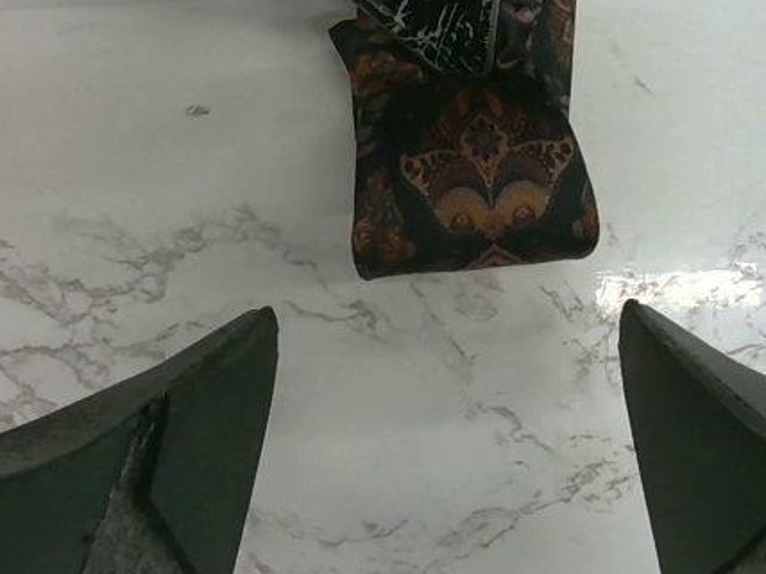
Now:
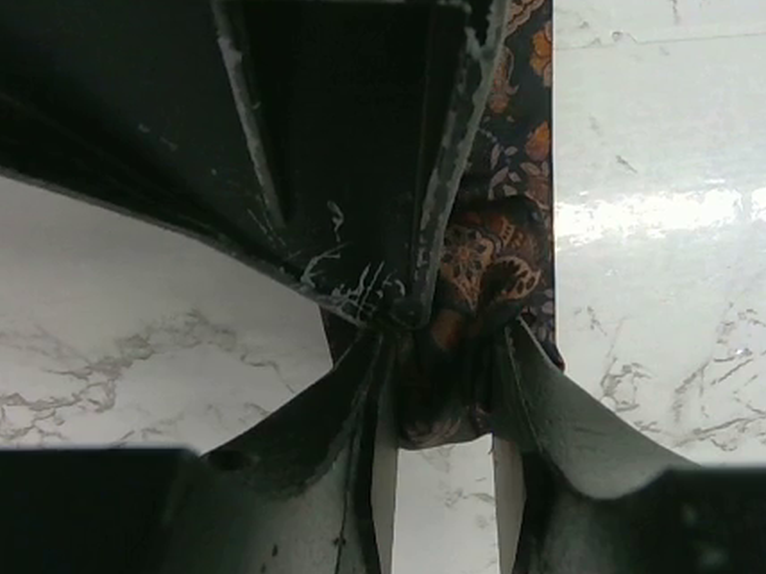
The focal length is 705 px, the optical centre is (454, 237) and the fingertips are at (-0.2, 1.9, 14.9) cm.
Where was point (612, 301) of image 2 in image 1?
[630, 218]
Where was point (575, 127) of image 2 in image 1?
[597, 49]
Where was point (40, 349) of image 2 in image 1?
[103, 238]
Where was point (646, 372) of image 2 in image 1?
[661, 291]
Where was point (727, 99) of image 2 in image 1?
[737, 29]
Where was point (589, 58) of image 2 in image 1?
out of view
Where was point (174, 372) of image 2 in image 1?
[221, 266]
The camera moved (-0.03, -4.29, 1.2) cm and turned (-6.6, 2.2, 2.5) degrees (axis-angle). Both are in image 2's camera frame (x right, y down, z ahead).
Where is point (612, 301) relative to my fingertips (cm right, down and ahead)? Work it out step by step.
Same point in image 1: (630, 218)
Lens distortion: small
Without the rotation = (630, 218) rotated by (6.6, -2.2, -2.5) degrees = (600, 130)
Shift in y = 130 - 301 = -171 px
Pixels from centre = 130 - 237 = -107 px
Depth = (focal length * move down - pixels from centre * move ahead) / shift = (705 * (-4.29) - (-107) * 1.2) / (-171) = (-3024.45 - (-128.4)) / (-171) = -2896.05 / (-171) = 16.9 cm
Right of the camera = (x - centre x) * depth / focal length = (612 - 454) * 16.9 / 705 = 3.8 cm
Down from the camera = (y - centre y) * depth / focal length = (301 - 237) * 16.9 / 705 = 1.5 cm
From the fingertips = (right, down, depth) - fingertips = (3.8, 1.5, 16.9) - (-0.2, 1.9, 14.9) = (4.0, -0.4, 2.0) cm
Would the fingertips close on that exact spot? maybe
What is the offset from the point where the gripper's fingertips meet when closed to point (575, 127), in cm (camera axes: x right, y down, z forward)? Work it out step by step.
Same point in image 1: (597, 49)
Lens distortion: small
Without the rotation = (597, 49) rotated by (6.6, -2.2, -2.5) degrees = (564, -45)
Shift in y = -45 - 127 = -172 px
Pixels from centre = -45 - 237 = -282 px
Depth = (focal length * move down - pixels from centre * move ahead) / shift = (705 * (-4.29) - (-282) * 1.2) / (-172) = (-3024.45 - (-338.4)) / (-172) = -2686.05 / (-172) = 15.6 cm
Right of the camera = (x - centre x) * depth / focal length = (575 - 454) * 15.6 / 705 = 2.7 cm
Down from the camera = (y - centre y) * depth / focal length = (127 - 237) * 15.6 / 705 = -2.4 cm
From the fingertips = (right, down, depth) - fingertips = (2.7, -2.4, 15.6) - (-0.2, 1.9, 14.9) = (2.9, -4.3, 0.7) cm
Would the fingertips close on that exact spot? no
